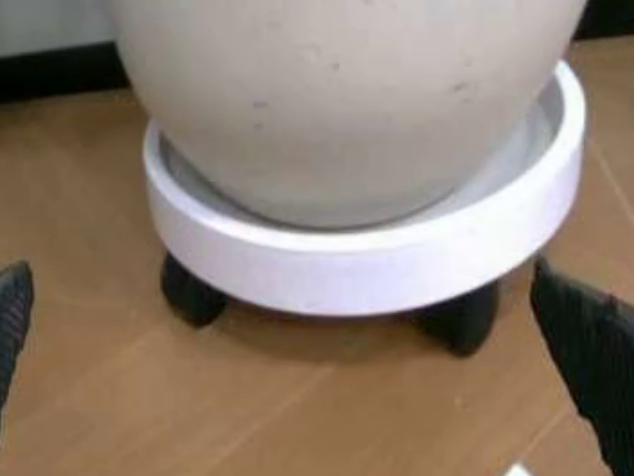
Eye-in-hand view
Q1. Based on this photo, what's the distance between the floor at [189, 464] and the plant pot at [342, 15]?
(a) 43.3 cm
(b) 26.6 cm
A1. b

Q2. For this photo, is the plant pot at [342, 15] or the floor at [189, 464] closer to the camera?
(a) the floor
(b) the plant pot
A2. b

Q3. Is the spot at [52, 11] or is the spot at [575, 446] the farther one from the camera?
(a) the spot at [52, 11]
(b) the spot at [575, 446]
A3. a

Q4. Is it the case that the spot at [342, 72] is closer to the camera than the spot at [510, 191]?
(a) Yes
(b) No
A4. a

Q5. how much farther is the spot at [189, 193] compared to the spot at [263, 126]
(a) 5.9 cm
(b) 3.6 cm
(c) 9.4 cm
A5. c

